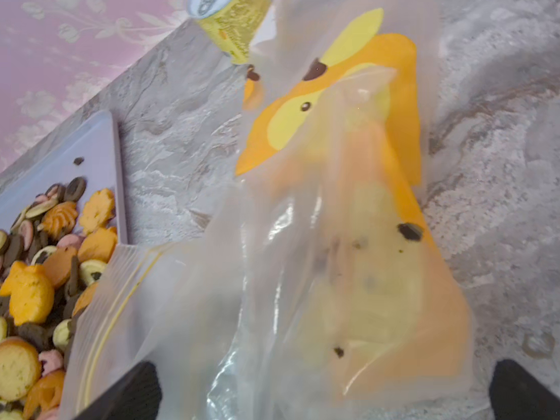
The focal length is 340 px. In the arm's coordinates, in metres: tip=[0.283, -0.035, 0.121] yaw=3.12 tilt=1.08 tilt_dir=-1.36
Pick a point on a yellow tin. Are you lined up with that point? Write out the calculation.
Yellow tin: at (230, 7)
Spot straight below the gripper: (402, 402)
Offset right in the picture ≈ -0.107 m
Offset up in the picture ≈ 0.287 m
Picture right, in the arm's axes = (cos(yaw), sin(yaw)) = (cos(3.12), sin(3.12)) = (-1.000, 0.022)
Picture up, in the arm's axes = (-sin(yaw), cos(yaw)) = (-0.022, -1.000)
Move = offset right × picture right + offset up × picture up = -0.107 × (-1.000, 0.022) + 0.287 × (-0.022, -1.000) = (0.101, -0.289) m
Goal = tip + move = (0.283, -0.035) + (0.101, -0.289) = (0.384, -0.324) m
Length of the move = √(0.101² + (-0.289)²) = 0.306 m
Lined up (within 0.02 m)? 0.306 ≥ 0.02, so no
